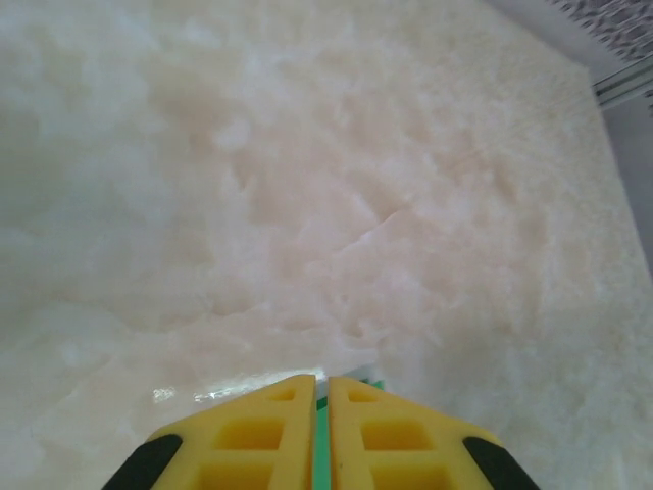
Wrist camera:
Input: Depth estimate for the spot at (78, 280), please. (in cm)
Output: 14.8 cm
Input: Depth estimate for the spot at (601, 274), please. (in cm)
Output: 44.1 cm
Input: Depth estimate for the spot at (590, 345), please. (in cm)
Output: 38.3 cm
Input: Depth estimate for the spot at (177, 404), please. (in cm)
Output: 15.8 cm
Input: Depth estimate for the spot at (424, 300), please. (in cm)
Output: 25.9 cm
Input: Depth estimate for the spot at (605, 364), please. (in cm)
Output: 39.3 cm
